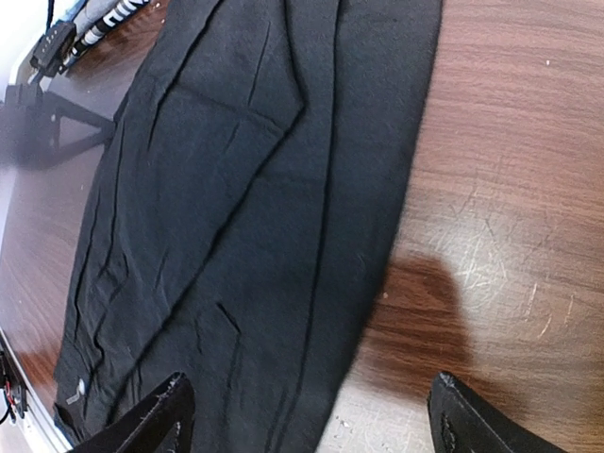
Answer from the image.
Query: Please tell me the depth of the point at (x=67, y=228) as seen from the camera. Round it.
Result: Approx. 28 cm
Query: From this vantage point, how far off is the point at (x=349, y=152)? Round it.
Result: Approx. 15 cm
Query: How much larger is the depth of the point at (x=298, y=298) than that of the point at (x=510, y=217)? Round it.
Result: Approx. 3 cm
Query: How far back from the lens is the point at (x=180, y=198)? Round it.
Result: Approx. 19 cm
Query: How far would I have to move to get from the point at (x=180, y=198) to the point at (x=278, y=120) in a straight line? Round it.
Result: Approx. 8 cm
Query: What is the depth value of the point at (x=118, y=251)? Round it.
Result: Approx. 21 cm
